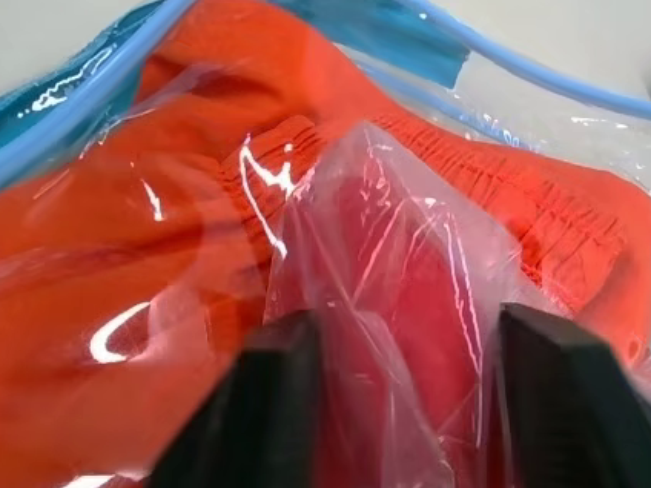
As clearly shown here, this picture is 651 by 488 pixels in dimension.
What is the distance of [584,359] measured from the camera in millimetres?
69

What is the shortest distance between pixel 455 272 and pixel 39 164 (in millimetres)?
102

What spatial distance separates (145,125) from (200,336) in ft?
0.20

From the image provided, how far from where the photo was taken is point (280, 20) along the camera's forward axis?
0.17 meters

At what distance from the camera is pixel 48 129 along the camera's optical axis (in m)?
0.15

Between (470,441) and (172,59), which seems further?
(172,59)

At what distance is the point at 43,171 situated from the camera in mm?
143

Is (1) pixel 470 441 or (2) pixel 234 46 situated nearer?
(1) pixel 470 441

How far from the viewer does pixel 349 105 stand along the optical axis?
0.550 feet

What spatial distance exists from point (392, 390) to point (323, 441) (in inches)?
0.49

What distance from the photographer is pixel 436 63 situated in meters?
0.22

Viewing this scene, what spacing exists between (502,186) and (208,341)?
8.5 cm

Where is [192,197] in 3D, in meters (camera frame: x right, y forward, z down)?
(-0.029, 0.139, -0.010)

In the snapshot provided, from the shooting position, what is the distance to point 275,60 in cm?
16.7

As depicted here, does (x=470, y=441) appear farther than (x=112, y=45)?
No

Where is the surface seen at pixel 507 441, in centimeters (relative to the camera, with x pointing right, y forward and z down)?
(2.6, 8.3, 2.8)

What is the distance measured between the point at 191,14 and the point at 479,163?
86 mm

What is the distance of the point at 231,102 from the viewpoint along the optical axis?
0.16 metres

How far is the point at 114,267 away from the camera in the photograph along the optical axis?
0.12m

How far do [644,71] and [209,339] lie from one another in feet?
0.87

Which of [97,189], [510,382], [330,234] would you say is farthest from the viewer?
[97,189]

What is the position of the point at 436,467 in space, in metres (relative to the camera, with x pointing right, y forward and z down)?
(0.015, 0.079, 0.030)

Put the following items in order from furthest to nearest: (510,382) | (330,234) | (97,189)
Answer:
(97,189) > (330,234) > (510,382)
